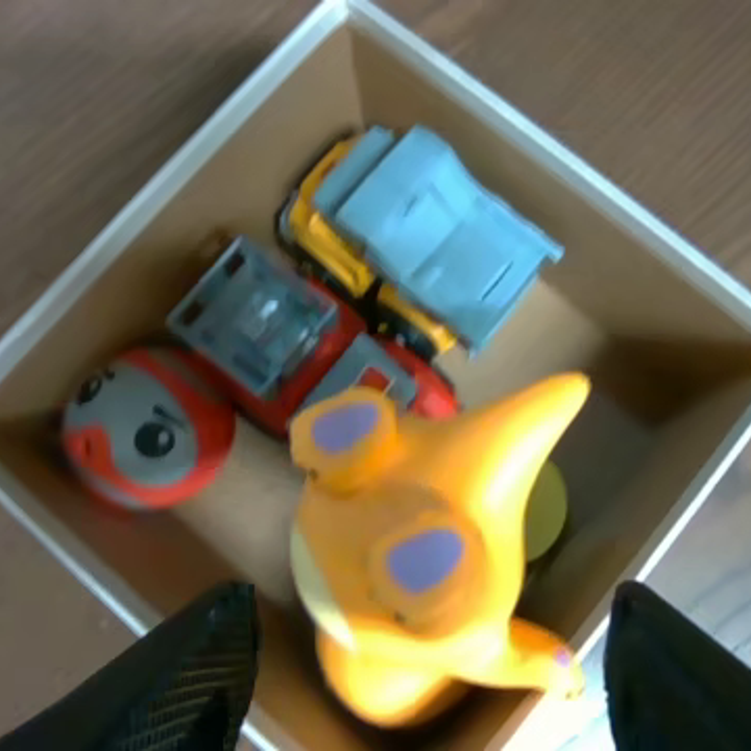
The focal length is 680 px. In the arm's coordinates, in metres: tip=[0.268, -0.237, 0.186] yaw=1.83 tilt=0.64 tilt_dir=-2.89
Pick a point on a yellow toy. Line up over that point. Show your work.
Yellow toy: at (407, 551)
Spot straight below the gripper: (413, 574)
Offset right in the picture ≈ -0.002 m
Offset up in the picture ≈ 0.005 m
Picture right, in the arm's axes = (cos(yaw), sin(yaw)) = (cos(1.83), sin(1.83)) = (-0.256, 0.967)
Picture up, in the arm's axes = (-sin(yaw), cos(yaw)) = (-0.967, -0.256)
Move = offset right × picture right + offset up × picture up = -0.002 × (-0.256, 0.967) + 0.005 × (-0.967, -0.256) = (-0.004, -0.003) m
New position = tip + move = (0.268, -0.237) + (-0.004, -0.003) = (0.264, -0.240) m
Distance to move = √((-0.004)² + (-0.003)²) = 0.005 m
Lined up before moving (within 0.02 m)? 0.005 < 0.02, so yes
